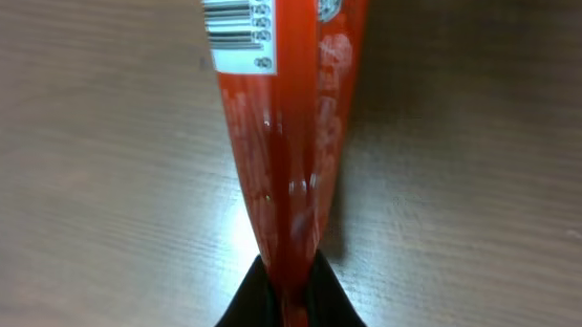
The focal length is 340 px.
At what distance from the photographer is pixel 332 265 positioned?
148 mm

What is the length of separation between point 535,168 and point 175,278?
0.160 meters

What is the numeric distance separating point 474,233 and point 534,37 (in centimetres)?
7.4

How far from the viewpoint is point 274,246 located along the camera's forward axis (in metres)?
0.075

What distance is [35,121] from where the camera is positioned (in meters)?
0.157

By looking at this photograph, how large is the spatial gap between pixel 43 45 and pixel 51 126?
0.119 feet

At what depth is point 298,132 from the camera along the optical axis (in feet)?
0.217

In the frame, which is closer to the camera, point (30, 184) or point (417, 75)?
point (417, 75)

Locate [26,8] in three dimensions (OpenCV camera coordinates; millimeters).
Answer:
(-116, -68, 145)

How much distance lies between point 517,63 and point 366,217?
0.078 metres

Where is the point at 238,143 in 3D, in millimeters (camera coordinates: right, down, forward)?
(-11, -4, 70)

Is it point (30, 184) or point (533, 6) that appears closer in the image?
point (533, 6)

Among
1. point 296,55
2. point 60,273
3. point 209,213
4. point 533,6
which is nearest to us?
point 296,55

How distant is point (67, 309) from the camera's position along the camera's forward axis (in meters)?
0.182

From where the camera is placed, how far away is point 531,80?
0.388ft

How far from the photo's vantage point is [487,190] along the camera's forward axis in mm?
129

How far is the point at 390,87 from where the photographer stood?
0.127 metres

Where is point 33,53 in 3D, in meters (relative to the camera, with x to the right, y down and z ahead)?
(-0.117, -0.049, 0.149)

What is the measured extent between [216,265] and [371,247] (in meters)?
0.071

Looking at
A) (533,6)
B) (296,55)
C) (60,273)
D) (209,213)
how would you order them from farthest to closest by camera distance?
(60,273)
(209,213)
(533,6)
(296,55)

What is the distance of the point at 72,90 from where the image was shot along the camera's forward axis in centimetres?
15.0

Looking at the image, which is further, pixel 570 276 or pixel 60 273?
pixel 60 273

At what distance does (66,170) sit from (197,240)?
0.238ft
